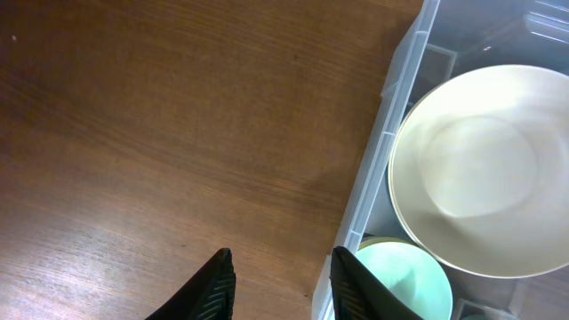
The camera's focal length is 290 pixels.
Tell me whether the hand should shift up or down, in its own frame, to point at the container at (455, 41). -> Up
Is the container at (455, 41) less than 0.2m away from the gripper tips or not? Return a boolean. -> False
